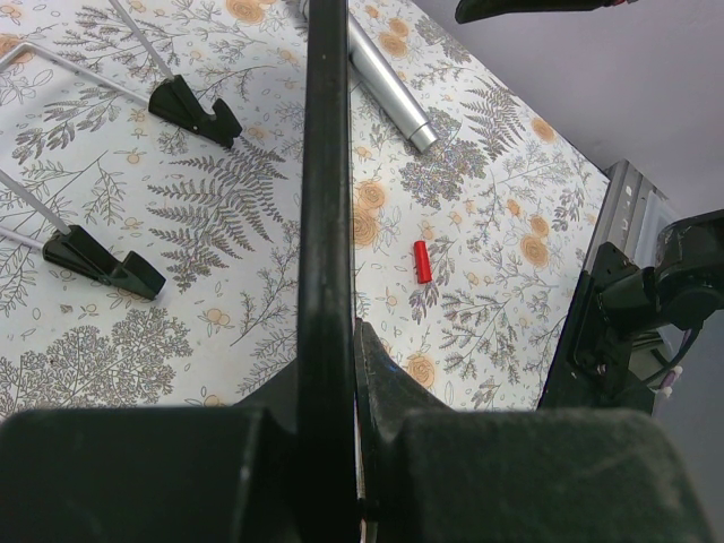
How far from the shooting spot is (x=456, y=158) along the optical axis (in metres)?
0.50

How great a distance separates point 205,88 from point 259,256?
0.555ft

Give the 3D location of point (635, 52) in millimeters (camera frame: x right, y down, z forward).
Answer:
(363, -287, 564)

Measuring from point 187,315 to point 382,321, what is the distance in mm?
155

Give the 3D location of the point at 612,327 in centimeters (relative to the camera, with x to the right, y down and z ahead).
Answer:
(28.4, 5.7, 48.2)

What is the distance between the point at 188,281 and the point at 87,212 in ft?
0.28

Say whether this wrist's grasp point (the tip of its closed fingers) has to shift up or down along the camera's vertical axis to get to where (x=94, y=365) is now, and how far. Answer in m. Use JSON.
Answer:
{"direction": "down", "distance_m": 0.038}

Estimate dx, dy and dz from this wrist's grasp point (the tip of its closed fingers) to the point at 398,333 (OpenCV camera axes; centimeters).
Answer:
(4.0, 3.0, 22.5)

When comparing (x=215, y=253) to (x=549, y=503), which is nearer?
(x=549, y=503)

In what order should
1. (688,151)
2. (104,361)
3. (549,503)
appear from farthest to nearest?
(688,151) > (104,361) > (549,503)

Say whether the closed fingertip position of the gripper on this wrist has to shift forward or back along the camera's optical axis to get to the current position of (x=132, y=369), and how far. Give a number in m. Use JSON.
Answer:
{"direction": "forward", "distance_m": 0.131}

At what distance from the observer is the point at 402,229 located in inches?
16.69

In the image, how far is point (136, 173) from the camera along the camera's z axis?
0.34 meters

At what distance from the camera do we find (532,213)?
0.52 m

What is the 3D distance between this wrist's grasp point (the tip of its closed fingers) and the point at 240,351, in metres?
0.18

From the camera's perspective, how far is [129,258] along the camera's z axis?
0.906 ft

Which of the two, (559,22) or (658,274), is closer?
(658,274)

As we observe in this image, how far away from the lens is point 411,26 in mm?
577

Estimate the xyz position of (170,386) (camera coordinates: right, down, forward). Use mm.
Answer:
(-118, 71, 285)

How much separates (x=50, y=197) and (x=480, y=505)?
1.165 feet

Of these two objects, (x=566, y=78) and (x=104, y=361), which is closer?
(x=104, y=361)

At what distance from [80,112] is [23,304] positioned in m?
0.16

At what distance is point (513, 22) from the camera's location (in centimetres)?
60.1

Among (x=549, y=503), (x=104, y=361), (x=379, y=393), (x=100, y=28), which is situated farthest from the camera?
(x=100, y=28)

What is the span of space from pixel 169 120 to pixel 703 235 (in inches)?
18.74

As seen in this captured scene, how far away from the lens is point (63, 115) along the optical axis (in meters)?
0.33

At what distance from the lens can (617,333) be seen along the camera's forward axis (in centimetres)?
48.2
